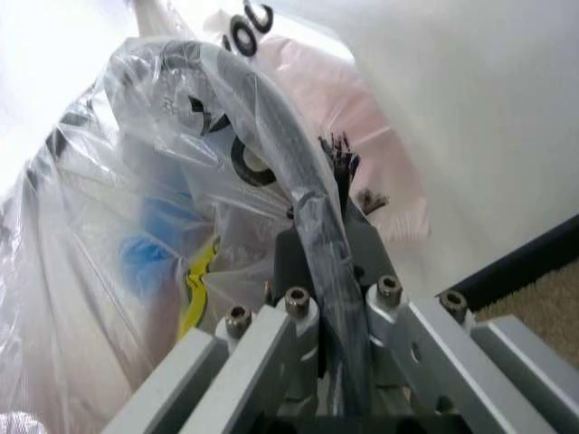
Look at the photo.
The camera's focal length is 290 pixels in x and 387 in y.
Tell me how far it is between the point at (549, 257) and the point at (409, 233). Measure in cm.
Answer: 22.1
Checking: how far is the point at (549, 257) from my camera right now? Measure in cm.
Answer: 39.2
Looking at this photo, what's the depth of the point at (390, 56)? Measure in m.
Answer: 0.332
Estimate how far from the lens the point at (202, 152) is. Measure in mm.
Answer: 145
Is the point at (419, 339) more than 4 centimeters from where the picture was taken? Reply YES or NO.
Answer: YES.
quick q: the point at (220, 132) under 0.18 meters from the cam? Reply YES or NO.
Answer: YES.
